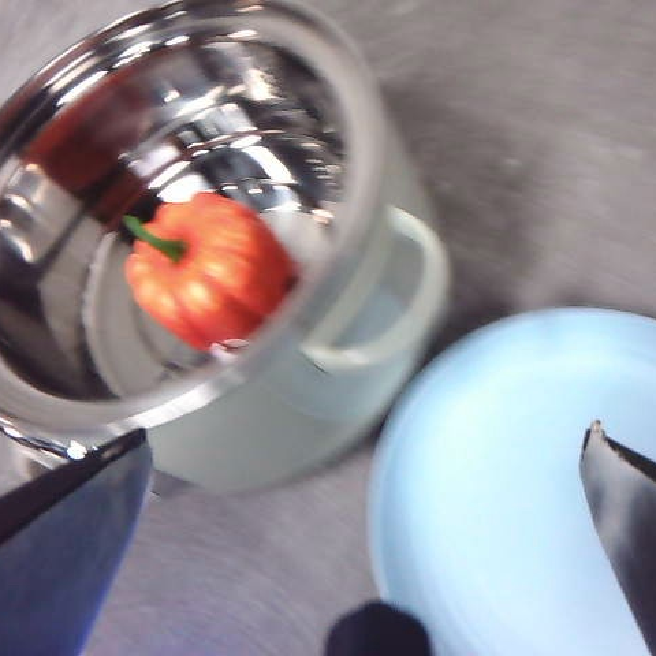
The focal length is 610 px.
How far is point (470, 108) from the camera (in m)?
0.414
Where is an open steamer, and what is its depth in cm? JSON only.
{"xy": [279, 397], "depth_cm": 25.2}
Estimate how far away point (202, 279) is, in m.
0.292
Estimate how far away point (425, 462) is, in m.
0.324
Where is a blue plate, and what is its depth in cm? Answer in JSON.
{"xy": [536, 465], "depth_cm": 31.0}
